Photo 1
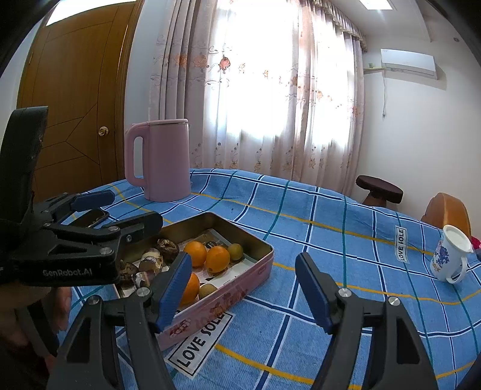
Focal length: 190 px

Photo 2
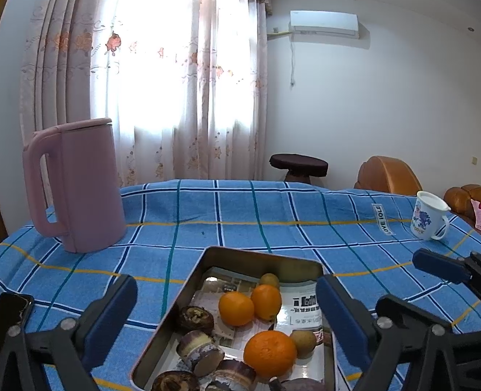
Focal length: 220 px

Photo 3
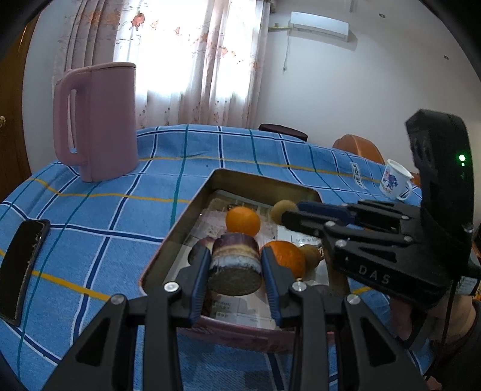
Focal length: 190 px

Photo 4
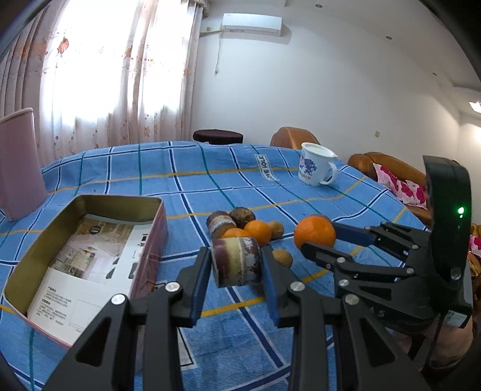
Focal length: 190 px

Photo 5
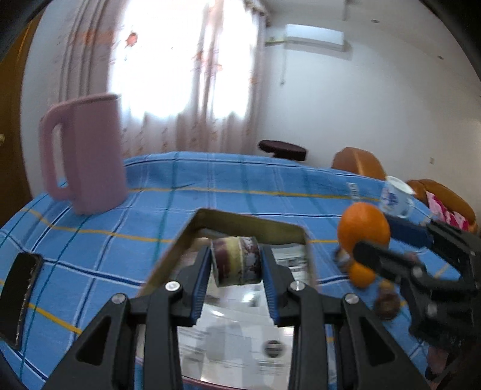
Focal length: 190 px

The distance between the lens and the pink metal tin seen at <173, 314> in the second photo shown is eighteen centimetres.
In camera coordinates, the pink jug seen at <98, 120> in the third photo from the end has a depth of twenty-two centimetres.
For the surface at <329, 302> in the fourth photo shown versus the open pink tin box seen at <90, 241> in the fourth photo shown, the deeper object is the open pink tin box seen at <90, 241> in the fourth photo shown.
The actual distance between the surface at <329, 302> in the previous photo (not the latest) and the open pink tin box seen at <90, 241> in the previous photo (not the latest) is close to twenty-seven centimetres.
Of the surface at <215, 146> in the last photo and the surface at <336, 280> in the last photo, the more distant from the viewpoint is the surface at <215, 146> in the last photo.
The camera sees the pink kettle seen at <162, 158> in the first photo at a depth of forty-two centimetres.
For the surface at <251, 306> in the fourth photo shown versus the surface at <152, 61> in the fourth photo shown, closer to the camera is the surface at <251, 306> in the fourth photo shown.
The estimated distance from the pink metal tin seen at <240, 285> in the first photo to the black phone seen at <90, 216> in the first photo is thirty-nine centimetres.
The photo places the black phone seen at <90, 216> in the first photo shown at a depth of thirty-three centimetres.
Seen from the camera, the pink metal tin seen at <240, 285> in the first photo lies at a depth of twenty centimetres.
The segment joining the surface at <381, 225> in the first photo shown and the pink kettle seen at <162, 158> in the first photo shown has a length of fifty-five centimetres.
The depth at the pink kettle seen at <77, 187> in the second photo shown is twenty-seven centimetres.
